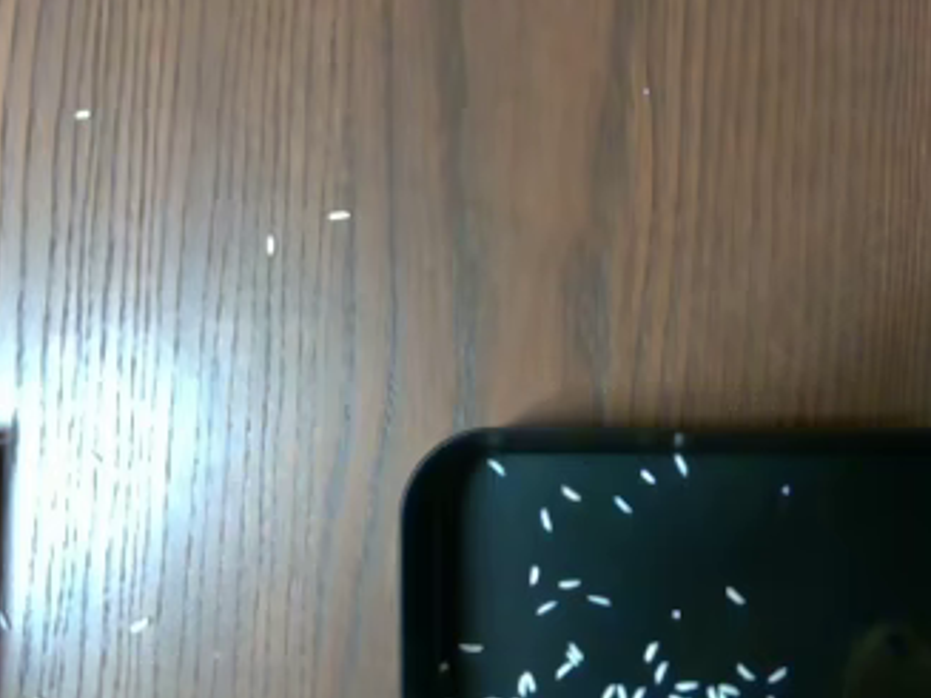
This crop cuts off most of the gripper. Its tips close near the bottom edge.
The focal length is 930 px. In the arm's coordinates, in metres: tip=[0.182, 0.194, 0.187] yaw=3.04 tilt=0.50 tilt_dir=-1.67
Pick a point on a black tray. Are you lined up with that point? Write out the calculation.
Black tray: pixel (827, 522)
Spot straight below the gripper: (412, 497)
Offset right in the picture ≈ 0.129 m
Offset up in the picture ≈ -0.010 m
Picture right, in the arm's axes = (cos(yaw), sin(yaw)) = (cos(3.04), sin(3.04)) = (-0.995, 0.101)
Picture up, in the arm's axes = (-sin(yaw), cos(yaw)) = (-0.101, -0.995)
Move = offset right × picture right + offset up × picture up = 0.129 × (-0.995, 0.101) + (-0.010) × (-0.101, -0.995) = (-0.127, 0.023) m
New position = tip + move = (0.182, 0.194) + (-0.127, 0.023) = (0.055, 0.217) m
Distance to move = √((-0.127)² + 0.023²) = 0.129 m
Lined up (within 0.02 m)? 0.129 ≥ 0.02, so no
